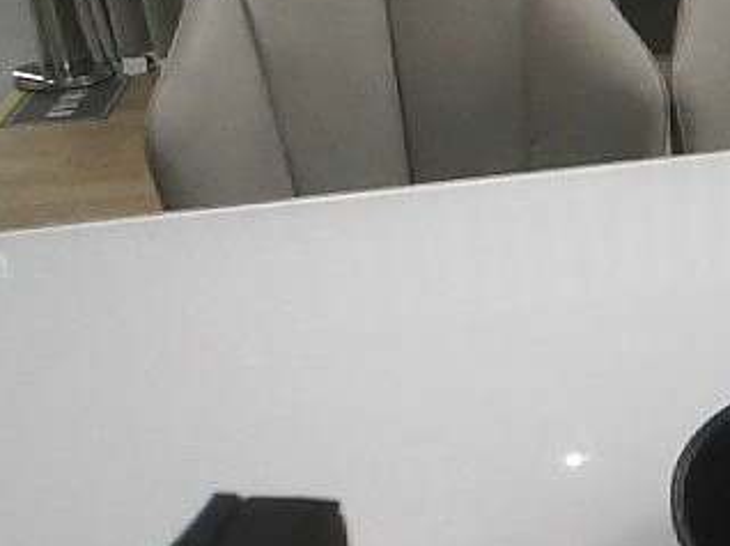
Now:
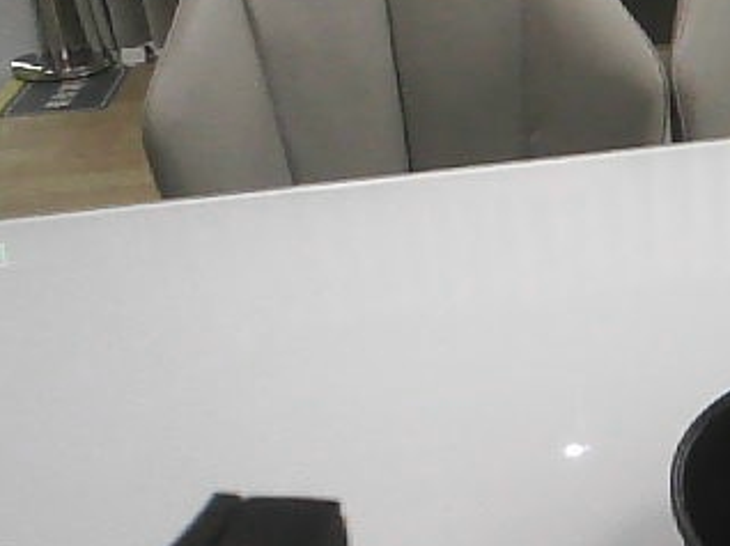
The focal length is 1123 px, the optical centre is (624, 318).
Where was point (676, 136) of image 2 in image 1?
[676, 148]
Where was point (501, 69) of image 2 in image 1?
[502, 81]
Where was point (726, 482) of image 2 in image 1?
[726, 495]
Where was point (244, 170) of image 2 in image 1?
[246, 182]
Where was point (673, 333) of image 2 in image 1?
[674, 345]
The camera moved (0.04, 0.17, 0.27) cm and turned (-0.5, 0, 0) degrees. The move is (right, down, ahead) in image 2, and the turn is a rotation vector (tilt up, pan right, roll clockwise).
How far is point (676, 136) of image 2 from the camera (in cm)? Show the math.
In image 1: (676, 148)
Lens distortion: small
Corrected for the turn = (676, 148) rotated by (0.5, 0, 0) degrees = (676, 138)
Parallax in y = 138 - 136 = 2 px, too small to triangulate
Estimated depth ≈ 113.0 cm
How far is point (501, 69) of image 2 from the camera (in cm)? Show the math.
In image 1: (502, 81)
Lens distortion: small
Corrected for the turn = (502, 81) rotated by (0.5, 0, 0) degrees = (502, 71)
Parallax in y = 71 - 69 = 2 px, too small to triangulate
Estimated depth ≈ 113.6 cm
